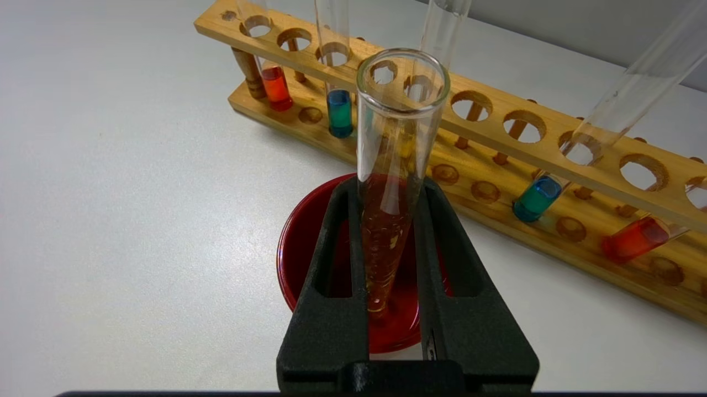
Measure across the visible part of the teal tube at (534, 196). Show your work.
Real span ~ 1.7 cm
Opposite edges: (527, 189), (547, 208)
Span in pixels = sqrt((547 - 527)**2 + (208 - 189)**2) = 28 px
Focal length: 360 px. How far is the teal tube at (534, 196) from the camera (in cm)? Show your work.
Depth = focal length * real span / span in pixels = 360 * 1.7 / 28 = 21.9 cm
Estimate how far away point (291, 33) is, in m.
0.235
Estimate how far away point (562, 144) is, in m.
0.190
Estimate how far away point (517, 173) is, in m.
0.260
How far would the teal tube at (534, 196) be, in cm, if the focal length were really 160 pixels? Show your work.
Depth = focal length * real span / span in pixels = 160 * 1.7 / 28 = 9.7 cm
